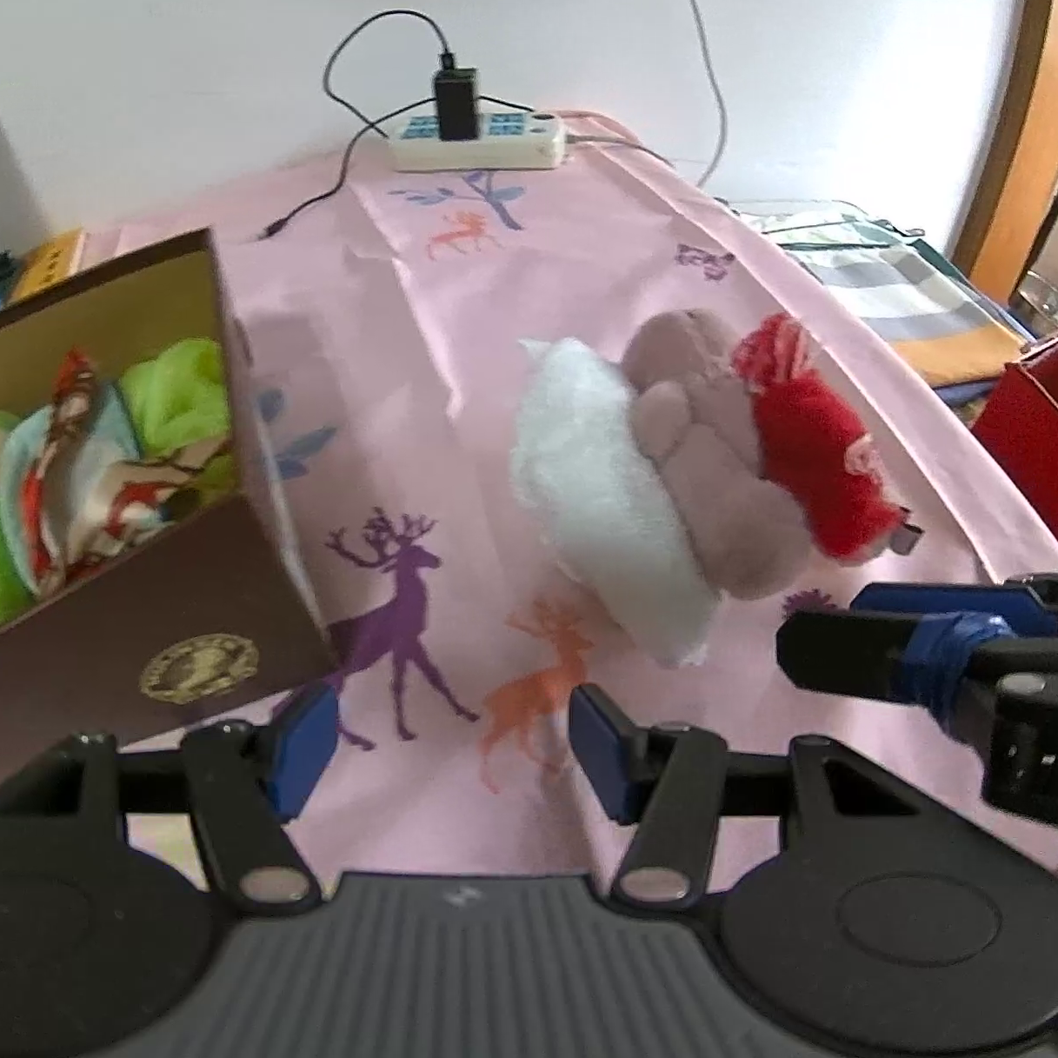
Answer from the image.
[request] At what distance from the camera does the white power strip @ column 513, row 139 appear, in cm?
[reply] ~52.5 centimetres
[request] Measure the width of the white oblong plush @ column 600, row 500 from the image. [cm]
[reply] ~5.0 centimetres
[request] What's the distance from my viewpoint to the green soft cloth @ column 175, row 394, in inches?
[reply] ~11.0 inches
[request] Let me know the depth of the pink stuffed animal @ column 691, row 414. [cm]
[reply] ~25.0 centimetres
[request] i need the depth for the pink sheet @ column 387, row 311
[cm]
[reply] ~40.6 centimetres
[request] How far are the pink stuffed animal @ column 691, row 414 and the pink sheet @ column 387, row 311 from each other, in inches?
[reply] ~9.2 inches
